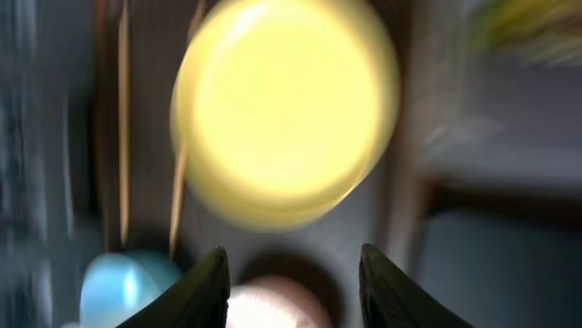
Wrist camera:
### To have my jaws aim straight at the yellow plate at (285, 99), which way in my camera view: up or down? Tell me briefly.
I'd say up.

### What depth does the camera see the yellow plate at, in metres? Tell me briefly.
Close to 0.249 m.

### How much do the fingers need to go left or right to get in line with the yellow plate, in metres? Tell me briefly.
0.003 m to the left, more or less.

